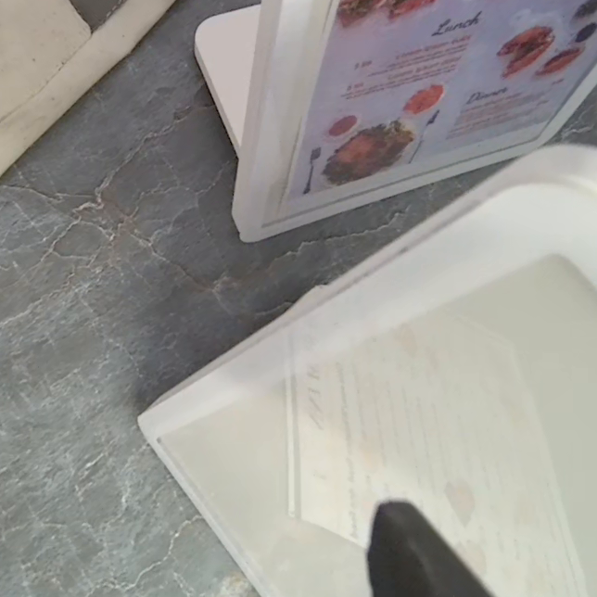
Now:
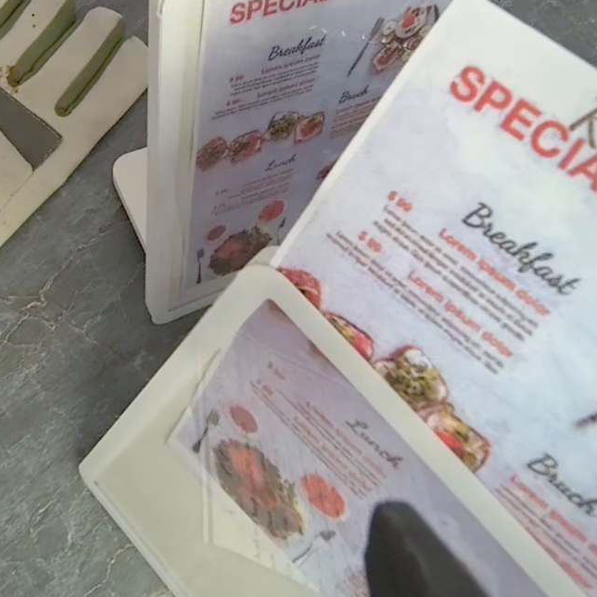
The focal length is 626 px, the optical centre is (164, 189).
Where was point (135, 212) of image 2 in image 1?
[227, 93]
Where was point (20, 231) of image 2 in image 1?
[73, 111]
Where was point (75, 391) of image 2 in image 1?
[137, 319]
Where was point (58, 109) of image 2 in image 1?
out of view
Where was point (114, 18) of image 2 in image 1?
out of view
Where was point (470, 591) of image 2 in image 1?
on the gripper
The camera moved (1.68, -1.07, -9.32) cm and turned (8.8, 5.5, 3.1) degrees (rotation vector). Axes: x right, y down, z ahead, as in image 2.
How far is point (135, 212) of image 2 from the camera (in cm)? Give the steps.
In image 1: (227, 93)
Lens distortion: small, but non-square pixels can throw off triangulation
Depth ≈ 40.0 cm
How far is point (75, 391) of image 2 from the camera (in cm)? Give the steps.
In image 1: (137, 319)
Lens distortion: small, but non-square pixels can throw off triangulation
Depth ≈ 36.1 cm
